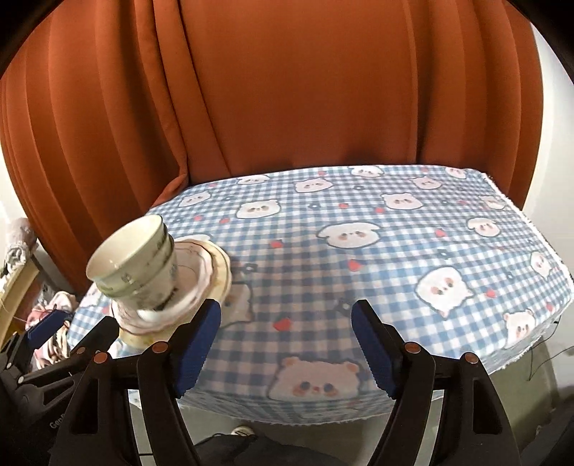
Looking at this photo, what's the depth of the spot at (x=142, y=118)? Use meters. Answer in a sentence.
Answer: Looking through the camera, the spot at (x=142, y=118) is about 0.514 meters away.
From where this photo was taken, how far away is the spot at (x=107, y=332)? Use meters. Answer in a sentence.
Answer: The distance between the lens and the spot at (x=107, y=332) is 0.109 meters.
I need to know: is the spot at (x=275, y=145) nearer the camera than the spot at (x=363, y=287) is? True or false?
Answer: False
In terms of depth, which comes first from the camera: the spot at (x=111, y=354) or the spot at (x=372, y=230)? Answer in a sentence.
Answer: For the spot at (x=111, y=354) versus the spot at (x=372, y=230), closer to the camera is the spot at (x=111, y=354).
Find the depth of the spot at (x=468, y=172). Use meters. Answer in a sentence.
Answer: The image puts the spot at (x=468, y=172) at a depth of 0.547 meters.
